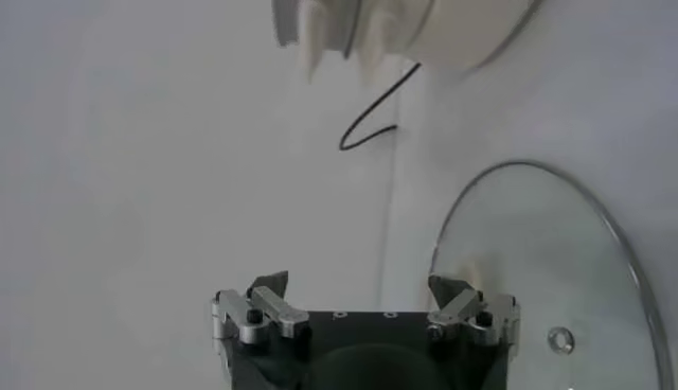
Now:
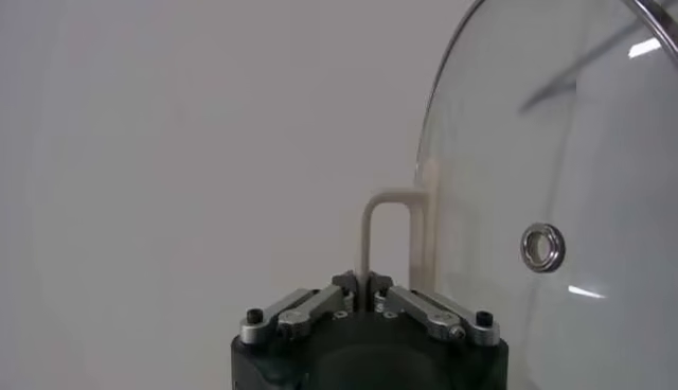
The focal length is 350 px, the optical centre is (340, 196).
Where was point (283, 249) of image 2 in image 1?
[149, 275]
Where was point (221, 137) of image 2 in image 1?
[89, 178]
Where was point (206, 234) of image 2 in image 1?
[71, 268]
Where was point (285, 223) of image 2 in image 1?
[151, 251]
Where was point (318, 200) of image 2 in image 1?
[181, 229]
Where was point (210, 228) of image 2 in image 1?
[76, 261]
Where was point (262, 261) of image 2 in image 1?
[128, 288]
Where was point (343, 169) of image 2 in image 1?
[204, 200]
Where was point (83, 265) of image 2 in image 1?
out of view
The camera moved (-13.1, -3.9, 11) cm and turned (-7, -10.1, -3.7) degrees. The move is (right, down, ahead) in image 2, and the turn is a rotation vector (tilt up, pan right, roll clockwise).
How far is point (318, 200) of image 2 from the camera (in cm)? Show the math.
Same point in image 1: (181, 229)
Lens distortion: small
With the camera's turn undone = (181, 229) rotated by (7, 10.1, 3.7) degrees = (251, 178)
Shift in x = 251 - 318 = -67 px
Pixels from centre = 251 - 340 = -89 px
Depth = (focal length * move right - pixels from centre * move ahead) / shift = (350 * (-13.1) - (-89) * 11) / (-67) = (-4585 - (-979)) / (-67) = -3606 / (-67) = 53.8 cm
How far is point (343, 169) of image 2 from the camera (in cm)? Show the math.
Same point in image 1: (204, 200)
Lens distortion: small
With the camera's turn undone = (204, 200) rotated by (7, 10.1, 3.7) degrees = (272, 151)
Shift in x = 272 - 343 = -71 px
Pixels from centre = 272 - 340 = -68 px
Depth = (focal length * move right - pixels from centre * move ahead) / shift = (350 * (-13.1) - (-68) * 11) / (-71) = (-4585 - (-748)) / (-71) = -3837 / (-71) = 54.0 cm
